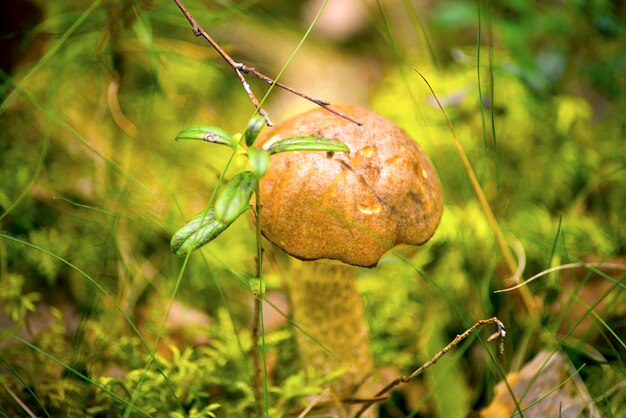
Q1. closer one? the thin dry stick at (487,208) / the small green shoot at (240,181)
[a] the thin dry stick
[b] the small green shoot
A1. [b]

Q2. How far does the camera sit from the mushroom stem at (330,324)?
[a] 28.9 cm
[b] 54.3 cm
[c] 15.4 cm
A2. [a]

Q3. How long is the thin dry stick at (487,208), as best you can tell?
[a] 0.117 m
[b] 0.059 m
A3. [a]

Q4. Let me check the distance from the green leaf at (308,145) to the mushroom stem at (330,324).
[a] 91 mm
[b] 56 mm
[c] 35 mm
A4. [a]

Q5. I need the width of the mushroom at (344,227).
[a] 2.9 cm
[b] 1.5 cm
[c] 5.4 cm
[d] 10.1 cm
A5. [c]

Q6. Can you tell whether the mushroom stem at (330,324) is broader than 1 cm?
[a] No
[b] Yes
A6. [b]

